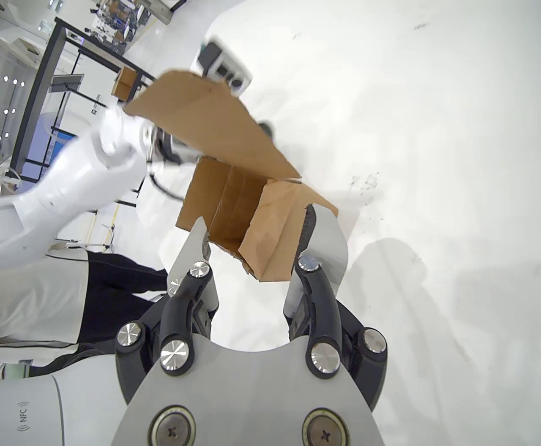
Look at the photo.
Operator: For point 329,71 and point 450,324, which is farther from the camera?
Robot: point 329,71
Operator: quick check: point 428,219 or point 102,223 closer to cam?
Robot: point 428,219
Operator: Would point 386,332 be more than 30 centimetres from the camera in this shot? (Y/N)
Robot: N
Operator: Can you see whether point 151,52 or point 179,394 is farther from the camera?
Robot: point 151,52
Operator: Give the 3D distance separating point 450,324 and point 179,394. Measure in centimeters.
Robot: 17.3 centimetres
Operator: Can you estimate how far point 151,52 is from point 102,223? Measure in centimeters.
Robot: 303.8 centimetres
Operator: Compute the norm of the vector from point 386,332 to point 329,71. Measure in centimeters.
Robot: 28.3 centimetres
